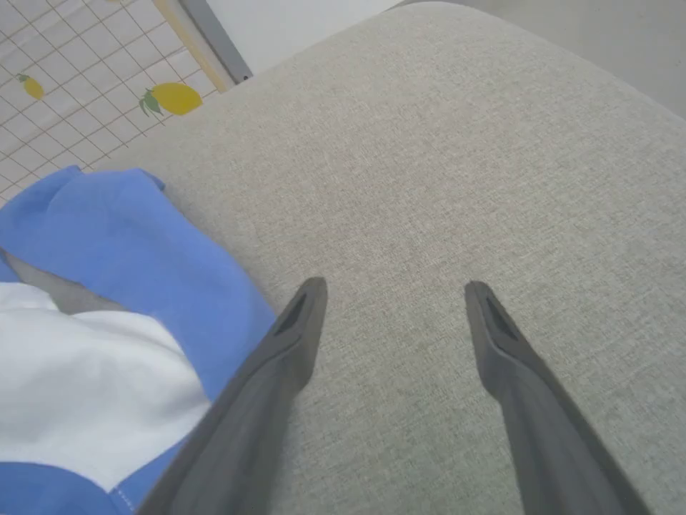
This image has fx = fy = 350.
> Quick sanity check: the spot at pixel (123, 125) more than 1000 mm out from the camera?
No
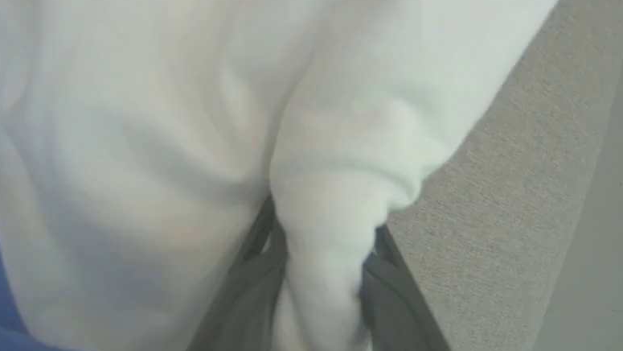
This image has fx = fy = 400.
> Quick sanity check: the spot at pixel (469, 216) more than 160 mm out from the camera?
Yes
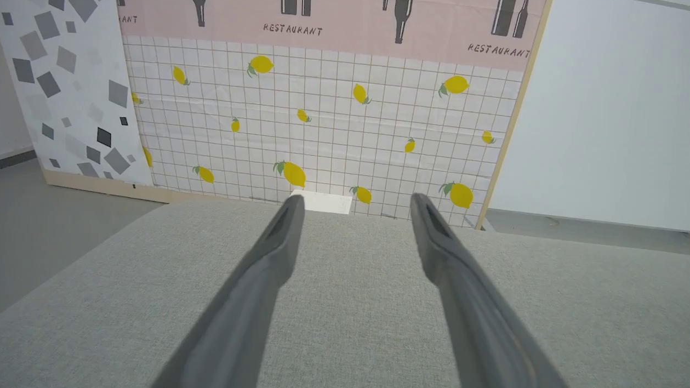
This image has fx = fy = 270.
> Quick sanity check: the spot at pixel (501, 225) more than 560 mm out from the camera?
Yes
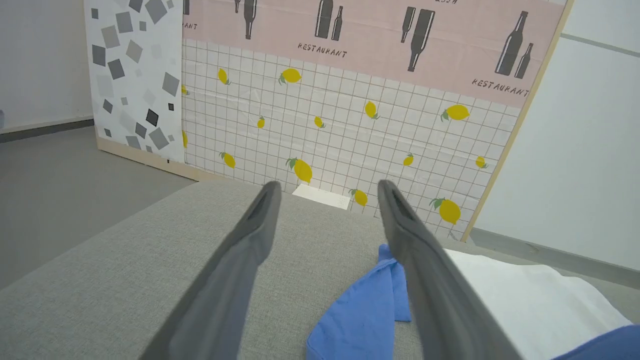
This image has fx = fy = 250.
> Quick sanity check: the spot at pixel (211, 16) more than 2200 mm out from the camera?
No
